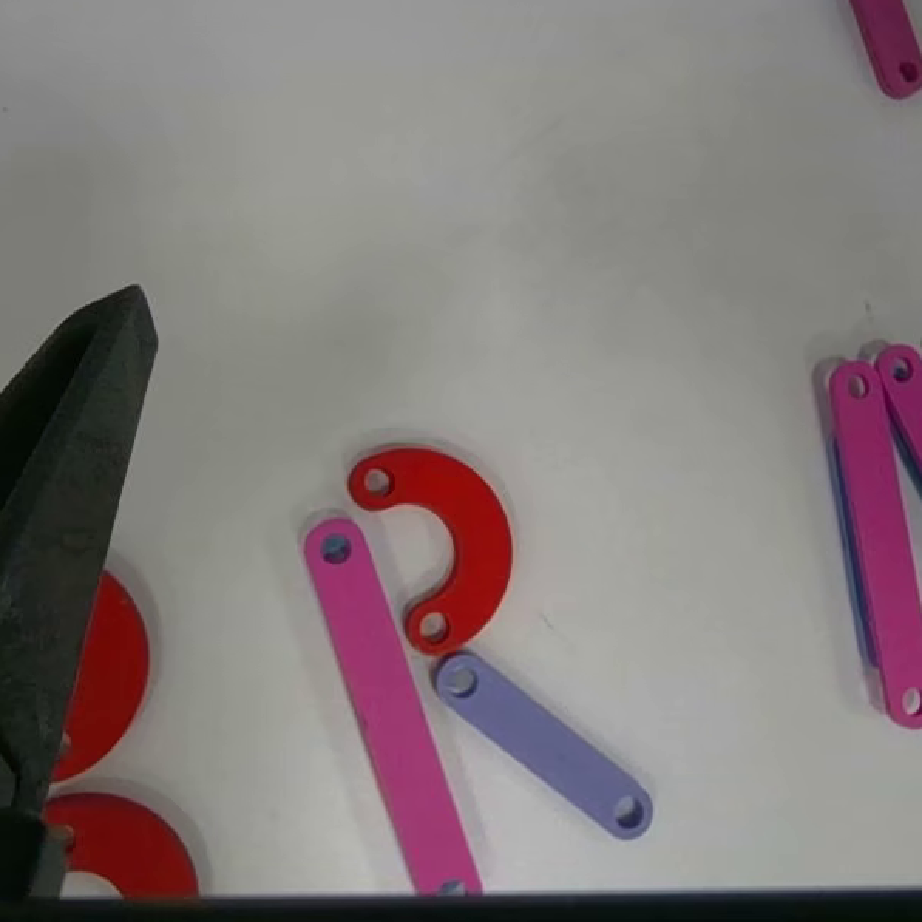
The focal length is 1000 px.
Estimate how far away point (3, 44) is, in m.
0.34
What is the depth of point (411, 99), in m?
0.36
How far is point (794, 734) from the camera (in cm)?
34.8
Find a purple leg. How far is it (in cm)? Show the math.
Location: (547, 745)
Edge pixels: (439, 661), (648, 826)
Size in the image = sqrt((648 - 439)^2 + (826 - 661)^2) = 266 px
True size ≈ 8.9 cm
Depth = focal length * true size / size in the image = 1000 * 8.9 / 266 = 33.5 cm
